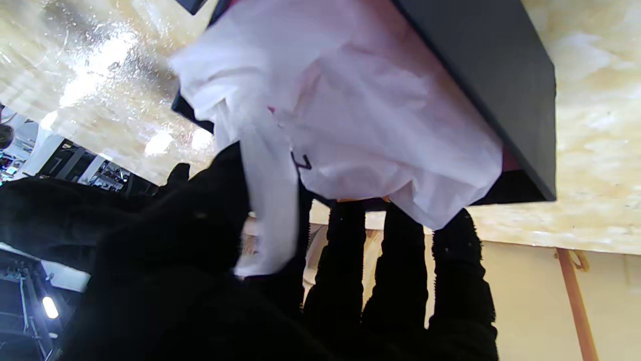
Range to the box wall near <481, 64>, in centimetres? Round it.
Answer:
8
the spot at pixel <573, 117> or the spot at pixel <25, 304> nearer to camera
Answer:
spot at pixel <573, 117>
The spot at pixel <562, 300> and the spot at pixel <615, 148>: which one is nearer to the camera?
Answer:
spot at pixel <615, 148>
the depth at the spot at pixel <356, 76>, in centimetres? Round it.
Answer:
8
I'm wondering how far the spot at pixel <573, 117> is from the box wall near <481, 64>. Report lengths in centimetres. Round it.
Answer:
12
